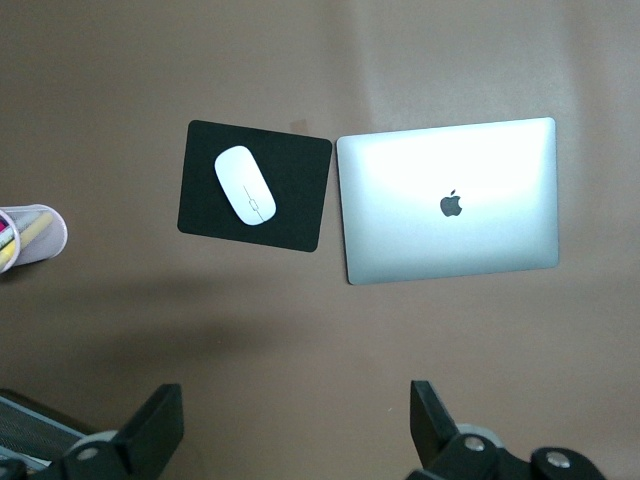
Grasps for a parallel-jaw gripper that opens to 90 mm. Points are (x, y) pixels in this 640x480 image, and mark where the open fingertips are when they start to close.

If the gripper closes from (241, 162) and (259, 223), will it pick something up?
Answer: No

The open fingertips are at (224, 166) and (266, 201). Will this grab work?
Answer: No

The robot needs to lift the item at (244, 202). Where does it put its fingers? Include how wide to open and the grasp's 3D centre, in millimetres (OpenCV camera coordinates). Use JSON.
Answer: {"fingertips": [[223, 197], [270, 173]], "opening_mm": 76, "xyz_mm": [-108, -82, 547]}

